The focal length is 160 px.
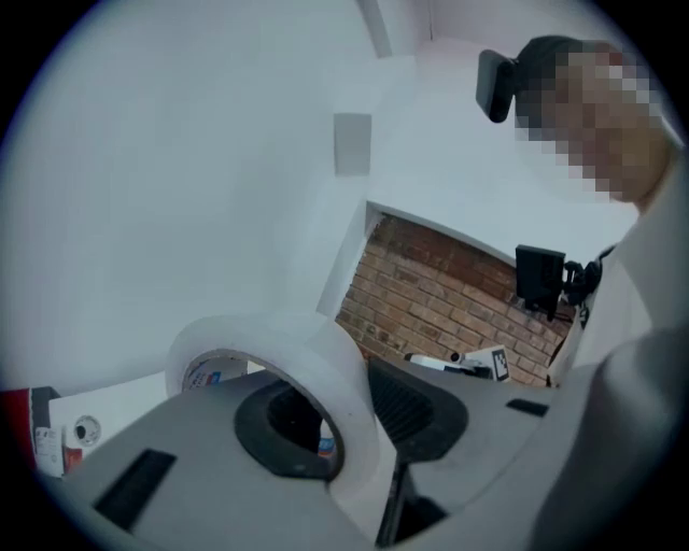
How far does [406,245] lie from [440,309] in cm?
34.0

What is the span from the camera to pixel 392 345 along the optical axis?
74.2 centimetres

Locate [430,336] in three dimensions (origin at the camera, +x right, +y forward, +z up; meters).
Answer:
(0.390, 0.687, -0.275)

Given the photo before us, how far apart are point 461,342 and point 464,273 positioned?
322mm

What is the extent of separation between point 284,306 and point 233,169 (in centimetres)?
56.4

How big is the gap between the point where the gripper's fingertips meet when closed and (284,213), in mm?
546

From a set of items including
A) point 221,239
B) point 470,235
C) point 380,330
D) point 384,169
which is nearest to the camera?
point 221,239

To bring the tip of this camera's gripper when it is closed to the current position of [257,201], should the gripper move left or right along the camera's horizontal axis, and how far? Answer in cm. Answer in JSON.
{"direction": "left", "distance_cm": 26.9}

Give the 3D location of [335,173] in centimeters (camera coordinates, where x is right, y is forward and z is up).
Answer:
(-5.0, 64.3, 45.9)

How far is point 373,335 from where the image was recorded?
0.778m

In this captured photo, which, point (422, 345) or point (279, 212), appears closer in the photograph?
point (279, 212)

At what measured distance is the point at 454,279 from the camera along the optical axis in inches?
26.14

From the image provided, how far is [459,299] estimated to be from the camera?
65.4 centimetres

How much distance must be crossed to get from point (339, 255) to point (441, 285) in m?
0.484

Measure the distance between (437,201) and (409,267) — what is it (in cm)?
31.6

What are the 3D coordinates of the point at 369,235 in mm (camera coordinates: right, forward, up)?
(117, 801, 216)

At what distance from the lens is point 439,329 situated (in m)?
0.675

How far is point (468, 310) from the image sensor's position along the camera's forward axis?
0.635m

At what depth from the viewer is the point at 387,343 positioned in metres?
0.752

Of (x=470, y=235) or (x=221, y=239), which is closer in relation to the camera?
(x=221, y=239)

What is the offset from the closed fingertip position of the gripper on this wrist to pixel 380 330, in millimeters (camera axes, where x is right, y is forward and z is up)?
(158, 657, -210)

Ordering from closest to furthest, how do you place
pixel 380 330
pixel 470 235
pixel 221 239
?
pixel 221 239 → pixel 470 235 → pixel 380 330

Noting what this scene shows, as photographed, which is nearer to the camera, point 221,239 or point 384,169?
point 221,239

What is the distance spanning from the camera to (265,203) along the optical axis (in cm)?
44.2

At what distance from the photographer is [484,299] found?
611 mm

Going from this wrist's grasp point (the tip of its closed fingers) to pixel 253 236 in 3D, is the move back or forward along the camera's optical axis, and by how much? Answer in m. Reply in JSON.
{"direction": "forward", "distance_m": 0.345}

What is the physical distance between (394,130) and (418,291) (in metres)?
0.771
